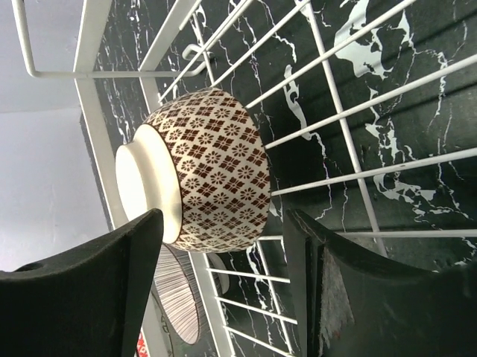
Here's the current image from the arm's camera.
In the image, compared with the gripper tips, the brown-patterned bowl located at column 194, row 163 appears higher.
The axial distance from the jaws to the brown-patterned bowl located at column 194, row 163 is 2 cm.
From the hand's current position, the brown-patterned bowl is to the left.
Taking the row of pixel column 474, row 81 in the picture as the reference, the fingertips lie below it.
